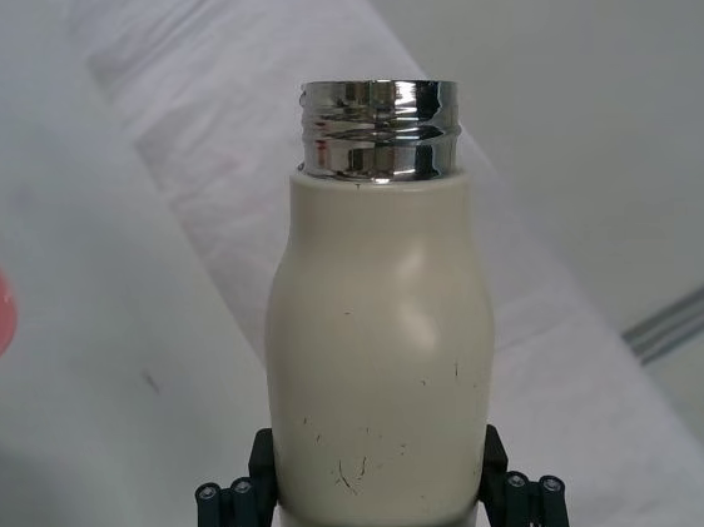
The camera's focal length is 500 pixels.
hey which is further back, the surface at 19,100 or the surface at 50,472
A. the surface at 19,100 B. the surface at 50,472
A.
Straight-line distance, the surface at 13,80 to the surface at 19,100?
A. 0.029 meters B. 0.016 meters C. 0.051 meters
A.
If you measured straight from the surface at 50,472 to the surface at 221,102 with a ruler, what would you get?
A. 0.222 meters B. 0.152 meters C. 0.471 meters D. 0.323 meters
C.
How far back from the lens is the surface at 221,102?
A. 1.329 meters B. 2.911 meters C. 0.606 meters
C.
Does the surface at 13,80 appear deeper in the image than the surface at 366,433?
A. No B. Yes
B.
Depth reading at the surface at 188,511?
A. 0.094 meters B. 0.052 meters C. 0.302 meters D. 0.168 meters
C.
